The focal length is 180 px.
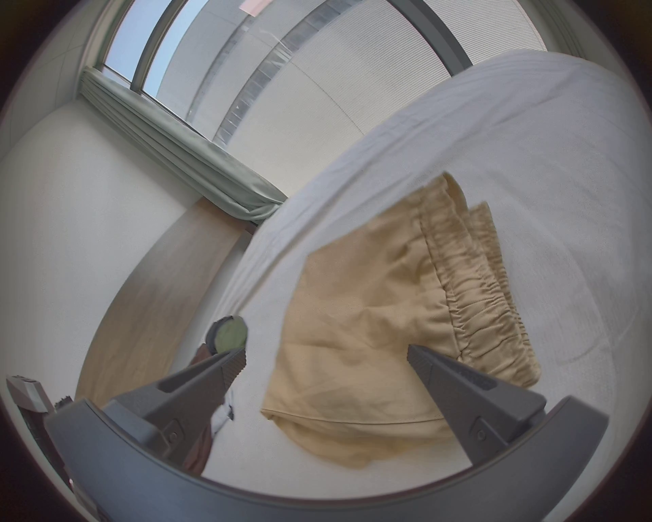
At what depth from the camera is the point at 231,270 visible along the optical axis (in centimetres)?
106.5

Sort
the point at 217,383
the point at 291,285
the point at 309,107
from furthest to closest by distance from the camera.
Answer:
the point at 309,107 → the point at 291,285 → the point at 217,383

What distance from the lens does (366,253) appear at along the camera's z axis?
0.18 meters

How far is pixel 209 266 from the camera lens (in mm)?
902

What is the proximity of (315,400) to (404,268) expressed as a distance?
0.399 feet

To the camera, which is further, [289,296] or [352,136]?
[352,136]

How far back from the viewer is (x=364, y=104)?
0.75 meters

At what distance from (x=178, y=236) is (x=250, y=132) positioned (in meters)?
0.77

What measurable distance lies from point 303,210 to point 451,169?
0.51 metres

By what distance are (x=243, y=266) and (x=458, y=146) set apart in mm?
912

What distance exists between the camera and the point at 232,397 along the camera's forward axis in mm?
268

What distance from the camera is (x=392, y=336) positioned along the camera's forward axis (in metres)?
0.10

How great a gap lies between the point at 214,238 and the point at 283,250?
79.2 cm

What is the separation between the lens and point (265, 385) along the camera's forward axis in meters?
0.22

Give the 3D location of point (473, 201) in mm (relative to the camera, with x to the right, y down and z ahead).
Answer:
(160, -65, 149)

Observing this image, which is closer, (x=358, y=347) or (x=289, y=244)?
(x=358, y=347)

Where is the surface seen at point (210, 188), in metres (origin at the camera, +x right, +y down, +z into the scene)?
(-0.745, -0.468, 0.957)

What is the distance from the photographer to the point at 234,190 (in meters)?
1.01

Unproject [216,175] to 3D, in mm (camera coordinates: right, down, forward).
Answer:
(-695, -545, 935)

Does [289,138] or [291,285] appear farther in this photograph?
[289,138]

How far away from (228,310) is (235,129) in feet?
3.58

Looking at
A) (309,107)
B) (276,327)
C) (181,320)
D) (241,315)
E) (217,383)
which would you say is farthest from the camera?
(309,107)

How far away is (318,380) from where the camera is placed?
0.12 m
